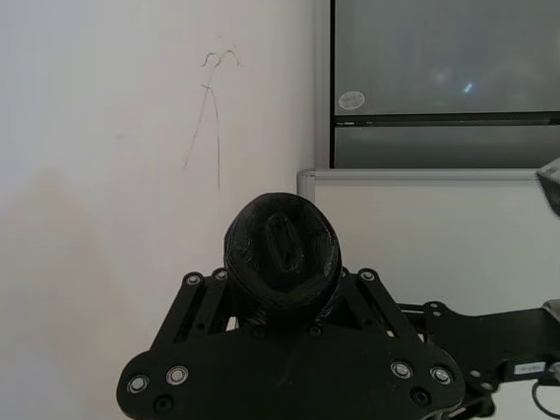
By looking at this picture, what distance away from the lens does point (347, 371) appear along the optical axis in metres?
0.106

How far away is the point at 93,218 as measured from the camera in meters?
0.248

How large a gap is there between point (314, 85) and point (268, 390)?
1076mm

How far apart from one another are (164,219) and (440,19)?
3.492 feet

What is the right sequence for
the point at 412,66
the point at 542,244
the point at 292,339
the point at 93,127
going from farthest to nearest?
the point at 412,66 → the point at 542,244 → the point at 93,127 → the point at 292,339

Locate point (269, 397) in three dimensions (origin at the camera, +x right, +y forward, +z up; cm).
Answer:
(-0.3, 10.0, -4.8)

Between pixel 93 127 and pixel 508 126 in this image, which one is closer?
pixel 93 127

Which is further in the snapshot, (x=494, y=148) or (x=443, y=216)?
(x=494, y=148)

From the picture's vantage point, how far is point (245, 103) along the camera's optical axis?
1.706 feet

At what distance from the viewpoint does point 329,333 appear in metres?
0.120

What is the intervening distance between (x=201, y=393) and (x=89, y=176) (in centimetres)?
18.4

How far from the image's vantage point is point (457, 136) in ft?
3.790

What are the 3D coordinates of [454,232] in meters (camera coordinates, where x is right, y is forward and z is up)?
(0.402, 0.907, -0.052)

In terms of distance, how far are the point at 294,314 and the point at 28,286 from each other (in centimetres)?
16.4

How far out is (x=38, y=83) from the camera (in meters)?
0.194

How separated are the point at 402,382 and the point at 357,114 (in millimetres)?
1135

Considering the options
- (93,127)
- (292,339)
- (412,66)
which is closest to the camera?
(292,339)

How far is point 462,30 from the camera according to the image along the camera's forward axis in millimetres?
1073

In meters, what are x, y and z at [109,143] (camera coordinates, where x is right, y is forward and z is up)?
(-0.114, 0.254, 0.045)

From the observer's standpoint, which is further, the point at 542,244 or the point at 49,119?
the point at 542,244

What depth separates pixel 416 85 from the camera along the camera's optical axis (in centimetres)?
112.9

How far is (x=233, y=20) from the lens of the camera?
447mm

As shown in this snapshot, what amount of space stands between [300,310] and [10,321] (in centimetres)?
16.7
